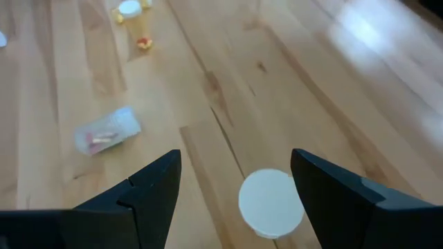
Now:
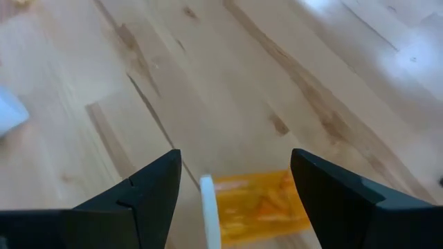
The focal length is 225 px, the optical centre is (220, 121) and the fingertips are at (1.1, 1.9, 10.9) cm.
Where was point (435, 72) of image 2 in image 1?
out of view
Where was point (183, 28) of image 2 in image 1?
[255, 78]
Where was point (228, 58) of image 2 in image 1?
[288, 105]
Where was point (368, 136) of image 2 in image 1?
[406, 189]
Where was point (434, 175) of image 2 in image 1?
out of view
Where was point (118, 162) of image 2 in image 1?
[199, 175]
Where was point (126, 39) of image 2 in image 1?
[212, 82]
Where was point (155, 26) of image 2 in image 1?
[234, 74]
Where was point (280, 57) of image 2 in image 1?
[332, 110]
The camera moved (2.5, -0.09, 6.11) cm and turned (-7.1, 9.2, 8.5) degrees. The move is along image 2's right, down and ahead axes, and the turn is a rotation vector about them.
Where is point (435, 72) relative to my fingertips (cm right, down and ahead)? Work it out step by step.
In image 1: out of view, so can't triangulate
Estimated depth: about 21.0 cm
Right of the camera: about 20.3 cm
Down from the camera: about -4.7 cm
Offset = (right, down, depth) - fingertips = (20.3, -4.7, 21.0) - (1.1, 1.9, 10.9) = (19.2, -6.6, 10.1) cm
If I closed now, would that point be between the fingertips? no
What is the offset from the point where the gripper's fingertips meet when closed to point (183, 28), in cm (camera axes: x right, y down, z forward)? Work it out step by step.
In image 1: (255, 78)
Lens distortion: small
With the camera's turn undone = (255, 78) rotated by (7.1, -9.2, -8.5) degrees = (210, 47)
Shift in x = 210 - 183 = 27 px
Pixels from centre = 210 - 220 = -10 px
Depth = (focal length * move right - pixels from centre * move ahead) / shift = (225 * 2.5 - (-10) * 6.11) / 27 = (562.5 - (-61.1)) / 27 = 623.6 / 27 = 23.1 cm
Right of the camera: about -3.8 cm
Down from the camera: about -9.7 cm
Offset = (right, down, depth) - fingertips = (-3.8, -9.7, 23.1) - (1.1, 1.9, 10.9) = (-4.9, -11.6, 12.2) cm
If I closed now, would that point be between the fingertips? no
